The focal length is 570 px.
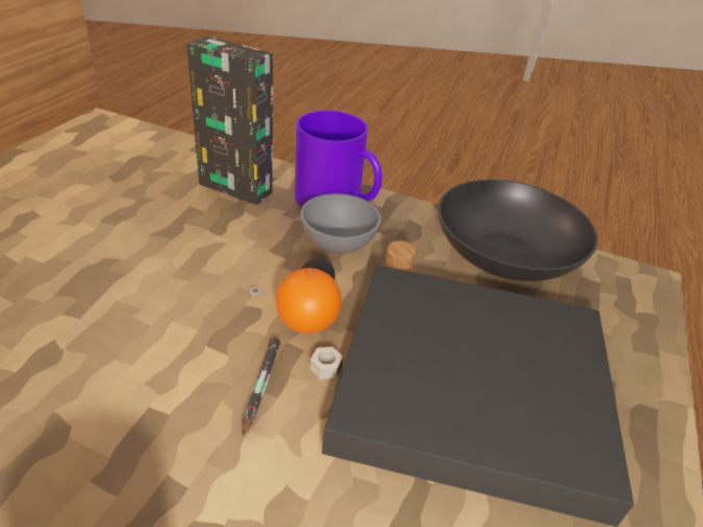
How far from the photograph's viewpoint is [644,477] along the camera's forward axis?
466mm

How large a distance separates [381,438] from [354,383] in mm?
56

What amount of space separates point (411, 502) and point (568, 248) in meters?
0.39

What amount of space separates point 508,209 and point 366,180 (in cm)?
168.7

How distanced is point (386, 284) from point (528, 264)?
0.20 metres

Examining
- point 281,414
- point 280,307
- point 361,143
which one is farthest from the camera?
point 361,143

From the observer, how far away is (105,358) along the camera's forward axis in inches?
20.30

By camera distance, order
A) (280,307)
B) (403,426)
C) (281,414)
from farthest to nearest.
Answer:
(280,307) → (281,414) → (403,426)

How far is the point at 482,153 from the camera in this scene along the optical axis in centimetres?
269.1

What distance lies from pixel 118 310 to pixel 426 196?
1882 millimetres

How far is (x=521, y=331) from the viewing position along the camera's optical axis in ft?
1.77

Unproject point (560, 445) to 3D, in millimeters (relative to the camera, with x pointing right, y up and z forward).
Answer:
(162, -142, 443)

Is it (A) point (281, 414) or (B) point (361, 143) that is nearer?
(A) point (281, 414)

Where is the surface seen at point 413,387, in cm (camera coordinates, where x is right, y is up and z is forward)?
(5.2, -10.3, 47.6)

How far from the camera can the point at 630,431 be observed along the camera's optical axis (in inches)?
19.75

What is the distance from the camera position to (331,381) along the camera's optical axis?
51.7 cm

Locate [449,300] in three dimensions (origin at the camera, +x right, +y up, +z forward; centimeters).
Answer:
(9.7, -3.7, 56.6)

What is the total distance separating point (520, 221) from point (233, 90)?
1.268ft

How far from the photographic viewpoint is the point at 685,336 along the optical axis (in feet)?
1.99

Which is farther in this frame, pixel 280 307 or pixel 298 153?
pixel 298 153

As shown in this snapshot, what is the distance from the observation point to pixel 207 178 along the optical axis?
0.74m

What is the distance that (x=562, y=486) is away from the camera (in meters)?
0.42

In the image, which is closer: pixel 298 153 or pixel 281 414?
pixel 281 414
